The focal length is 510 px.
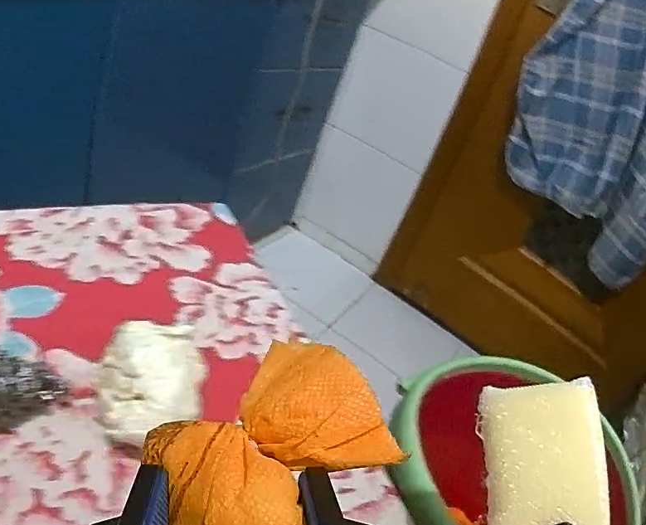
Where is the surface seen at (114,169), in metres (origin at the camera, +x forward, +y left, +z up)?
(0.765, 0.326, 0.158)

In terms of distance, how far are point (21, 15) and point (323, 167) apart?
3.335 ft

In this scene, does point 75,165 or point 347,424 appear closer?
point 347,424

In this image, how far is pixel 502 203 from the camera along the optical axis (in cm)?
119.9

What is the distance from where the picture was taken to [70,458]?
213 millimetres

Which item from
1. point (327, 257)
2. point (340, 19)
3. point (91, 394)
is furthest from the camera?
point (327, 257)

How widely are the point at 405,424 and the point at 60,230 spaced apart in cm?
29.1

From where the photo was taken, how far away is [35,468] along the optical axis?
201 mm

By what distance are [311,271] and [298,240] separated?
0.454 ft

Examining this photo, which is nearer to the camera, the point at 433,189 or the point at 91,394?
the point at 91,394

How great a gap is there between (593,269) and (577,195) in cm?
18.7

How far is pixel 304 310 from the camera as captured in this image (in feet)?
4.14

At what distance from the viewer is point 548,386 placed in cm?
20.4

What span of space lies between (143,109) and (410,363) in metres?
0.86

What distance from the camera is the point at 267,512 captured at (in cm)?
9.9

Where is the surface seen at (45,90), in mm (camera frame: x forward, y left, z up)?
(563, 341, 235)

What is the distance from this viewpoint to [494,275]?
4.186 feet

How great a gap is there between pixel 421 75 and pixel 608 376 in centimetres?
89.2

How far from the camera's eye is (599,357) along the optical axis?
1.19 meters

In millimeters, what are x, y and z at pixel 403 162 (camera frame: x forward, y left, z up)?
(1319, -214, 263)

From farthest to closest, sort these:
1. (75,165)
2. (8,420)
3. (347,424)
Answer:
(75,165) → (8,420) → (347,424)

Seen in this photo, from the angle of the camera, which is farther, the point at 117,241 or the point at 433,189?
the point at 433,189

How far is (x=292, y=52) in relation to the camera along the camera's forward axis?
101.6 centimetres
